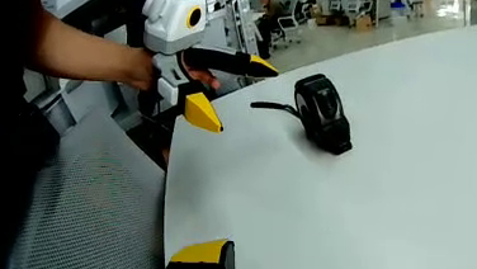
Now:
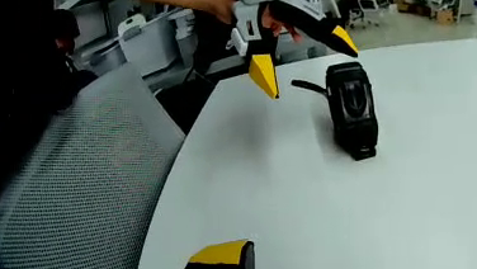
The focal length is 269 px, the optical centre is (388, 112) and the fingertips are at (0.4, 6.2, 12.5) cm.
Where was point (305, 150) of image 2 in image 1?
[286, 157]
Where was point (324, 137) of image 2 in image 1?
[301, 143]
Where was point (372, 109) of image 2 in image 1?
[341, 110]
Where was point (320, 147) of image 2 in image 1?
[300, 151]
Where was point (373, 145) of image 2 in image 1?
[348, 140]
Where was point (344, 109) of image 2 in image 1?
[320, 113]
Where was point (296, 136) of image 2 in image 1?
[274, 147]
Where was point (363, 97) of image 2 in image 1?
[334, 100]
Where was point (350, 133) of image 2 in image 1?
[327, 133]
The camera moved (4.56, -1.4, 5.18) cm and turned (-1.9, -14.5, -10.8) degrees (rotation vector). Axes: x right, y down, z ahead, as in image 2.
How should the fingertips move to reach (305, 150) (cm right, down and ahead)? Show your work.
In image 1: (286, 157)
Lens distortion: small
With the camera's turn undone = (286, 157) rotated by (1.9, 14.5, 10.8) degrees = (353, 133)
Disparity in x = 353 - 305 = 48 px
Pixels from centre = 353 - 388 = -35 px
Depth = (focal length * move right - pixels from centre * move ahead) / disparity = (269 * 4.56 - (-35) * 5.18) / 48 = (1226.64 - (-181.3)) / 48 = 1407.94 / 48 = 29.3 cm
Right of the camera ~ -9.5 cm
Down from the camera ~ 4.3 cm
Offset = (right, down, depth) - fingertips = (-9.5, 4.3, 29.3) - (0.4, 6.2, 12.5) = (-9.9, -1.9, 16.8) cm
Is that point where the fingertips would close? no
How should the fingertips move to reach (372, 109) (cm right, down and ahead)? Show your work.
In image 1: (341, 110)
Lens distortion: small
With the camera's turn undone = (341, 110) rotated by (1.9, 14.5, 10.8) degrees = (411, 99)
Disparity in x = 411 - 372 = 39 px
Pixels from centre = 411 - 388 = 23 px
Depth = (focal length * move right - pixels from centre * move ahead) / disparity = (269 * 4.56 - 23 * 5.18) / 39 = (1226.64 - 119.14) / 39 = 1107.5 / 39 = 28.4 cm
Right of the camera = (x - centre x) * depth / focal length = (372 - 388) * 28.4 / 269 = -1.7 cm
Down from the camera = (y - centre y) * depth / focal length = (109 - 112) * 28.4 / 269 = -0.3 cm
Offset = (right, down, depth) - fingertips = (-1.7, -0.3, 28.4) - (0.4, 6.2, 12.5) = (-2.1, -6.5, 15.9) cm
Is that point where the fingertips would close? no
